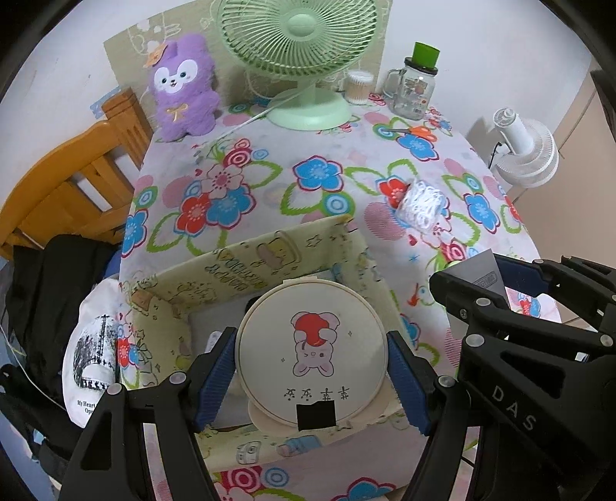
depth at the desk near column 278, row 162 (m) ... 0.343
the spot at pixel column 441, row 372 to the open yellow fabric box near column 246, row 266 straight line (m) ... 0.243
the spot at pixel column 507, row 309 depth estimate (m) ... 0.076
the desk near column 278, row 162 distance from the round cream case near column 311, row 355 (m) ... 0.321
